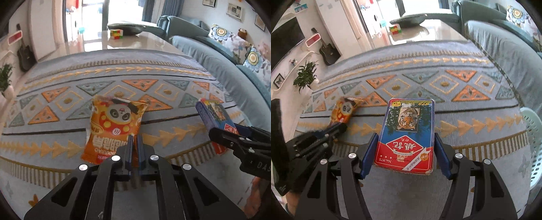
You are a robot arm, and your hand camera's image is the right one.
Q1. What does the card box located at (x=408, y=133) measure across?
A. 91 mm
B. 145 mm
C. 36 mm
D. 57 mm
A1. D

